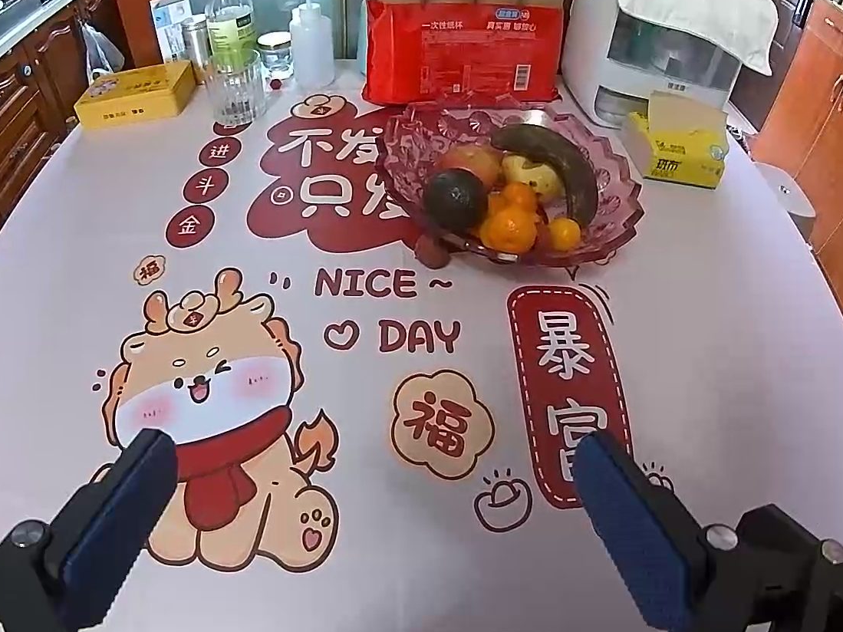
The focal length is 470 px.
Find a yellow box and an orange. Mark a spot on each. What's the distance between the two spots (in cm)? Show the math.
Yellow box: pixel (157, 90), depth ≈ 58.9 cm
Orange: pixel (511, 228), depth ≈ 36.5 cm
Offset across the image ≈ 49.1 cm
Depth offset = 58.9 − 36.5 = 22.4 cm
Distance = √(offset across the image² + depth offset²) = √(49.1² + 22.4²) = 54.0 cm
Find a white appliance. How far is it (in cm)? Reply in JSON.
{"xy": [651, 4], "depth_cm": 41.5}
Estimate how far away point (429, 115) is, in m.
0.504
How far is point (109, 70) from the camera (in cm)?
154.9
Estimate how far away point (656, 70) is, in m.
0.507
